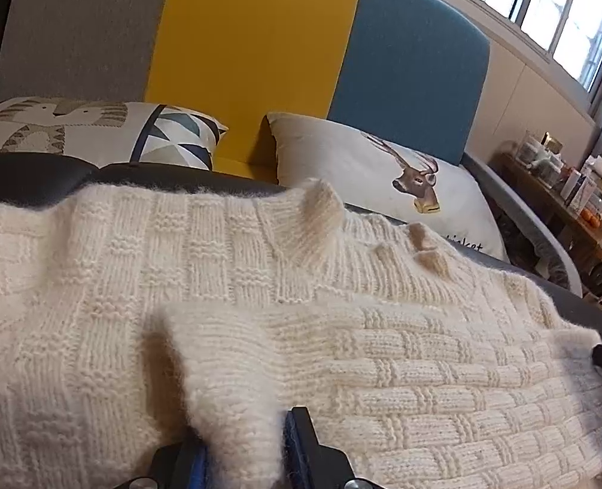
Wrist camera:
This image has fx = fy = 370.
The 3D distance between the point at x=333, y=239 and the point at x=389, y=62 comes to 69.8 cm.
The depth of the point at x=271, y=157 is 79.2 cm.
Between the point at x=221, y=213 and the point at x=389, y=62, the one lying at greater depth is the point at x=389, y=62.
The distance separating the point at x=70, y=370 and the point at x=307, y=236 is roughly 14.3 cm.
